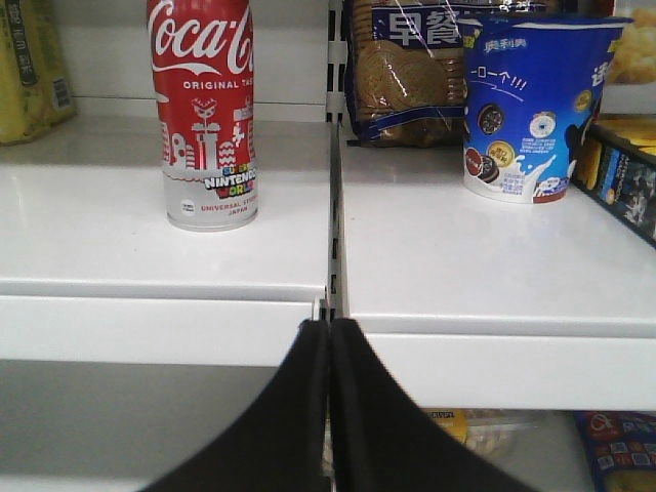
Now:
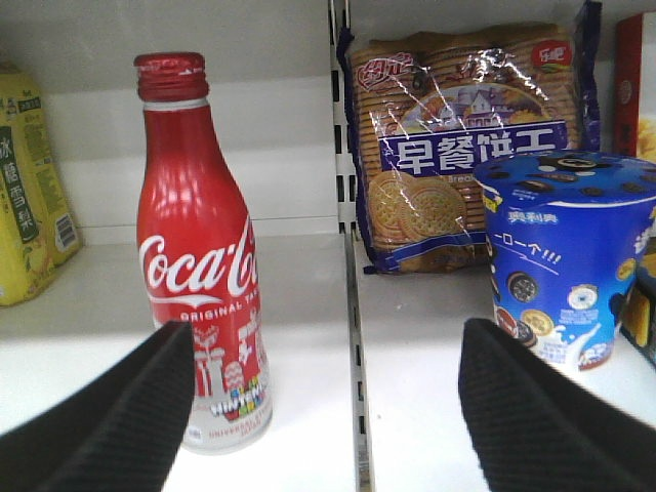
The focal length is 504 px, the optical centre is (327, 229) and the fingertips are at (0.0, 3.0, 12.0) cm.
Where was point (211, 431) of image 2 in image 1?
[203, 204]
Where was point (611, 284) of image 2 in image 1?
[569, 113]
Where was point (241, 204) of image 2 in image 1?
out of view
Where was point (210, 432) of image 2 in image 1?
[202, 205]
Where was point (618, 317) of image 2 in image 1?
[573, 154]
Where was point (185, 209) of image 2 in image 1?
out of view
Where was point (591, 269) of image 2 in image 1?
[553, 95]
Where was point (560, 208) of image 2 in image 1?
[529, 30]
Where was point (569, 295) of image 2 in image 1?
[531, 123]
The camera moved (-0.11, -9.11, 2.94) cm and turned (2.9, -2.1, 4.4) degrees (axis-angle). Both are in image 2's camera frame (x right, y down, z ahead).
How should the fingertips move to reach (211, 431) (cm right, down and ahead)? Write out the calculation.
Match in image 1: (203, 204)
Lens distortion: small
Corrected for the turn = (203, 204) rotated by (-2.9, 2.1, -4.4) degrees = (222, 238)
Parallax in y = 238 - 431 = -193 px
Pixels from centre = 238 - 229 = 9 px
Depth = (focal length * move down - pixels from centre * move ahead) / parallax = (504 * (-9.11) - 9 * 2.94) / (-193) = (-4591.44 - 26.46) / (-193) = -4617.9 / (-193) = 23.9 cm
Right of the camera = (x - centre x) * depth / focal length = (211 - 327) * 23.9 / 504 = -5.5 cm
Down from the camera = (y - centre y) * depth / focal length = (431 - 229) * 23.9 / 504 = 9.6 cm
Offset = (right, down, depth) - fingertips = (-5.5, 9.6, 23.9) - (0.0, 3.0, 12.0) = (-5.5, 6.6, 11.9) cm
Between the fingers? no
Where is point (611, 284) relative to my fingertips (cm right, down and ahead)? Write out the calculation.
Match in image 1: (569, 113)
Lens distortion: small
Corrected for the turn = (569, 113) rotated by (-2.9, 2.1, -4.4) degrees = (580, 119)
Parallax in y = 119 - 284 = -165 px
Pixels from centre = 119 - 229 = -110 px
Depth = (focal length * move down - pixels from centre * move ahead) / parallax = (504 * (-9.11) - (-110) * 2.94) / (-165) = (-4591.44 - (-323.4)) / (-165) = -4268.04 / (-165) = 25.9 cm
Right of the camera ≈ 14.4 cm
Down from the camera ≈ 2.8 cm
Offset = (right, down, depth) - fingertips = (14.4, 2.8, 25.9) - (0.0, 3.0, 12.0) = (14.4, -0.2, 13.9) cm
Between the fingers? no
